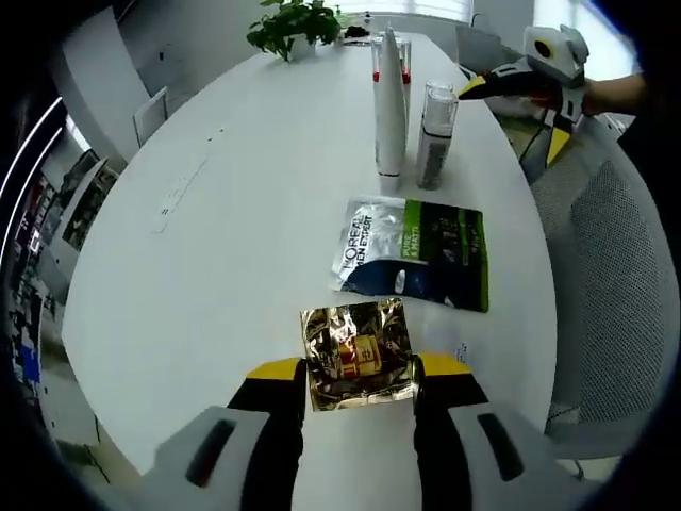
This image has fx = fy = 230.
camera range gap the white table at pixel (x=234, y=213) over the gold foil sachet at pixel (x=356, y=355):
16 cm.
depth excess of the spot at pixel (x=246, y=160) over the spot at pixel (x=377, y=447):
19 cm.
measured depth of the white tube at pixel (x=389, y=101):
15 cm.
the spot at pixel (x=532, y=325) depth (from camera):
17 cm.
